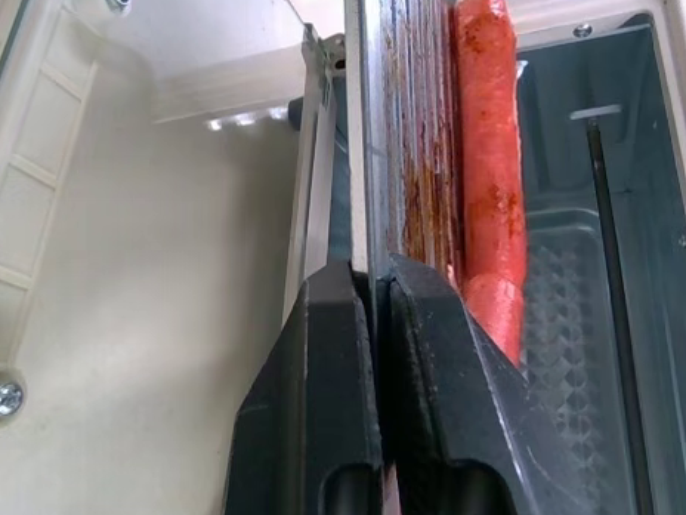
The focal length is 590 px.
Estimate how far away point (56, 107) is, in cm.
17.3
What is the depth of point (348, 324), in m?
0.071
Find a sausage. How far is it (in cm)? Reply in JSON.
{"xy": [485, 42], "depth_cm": 17.1}
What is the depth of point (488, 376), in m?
0.065
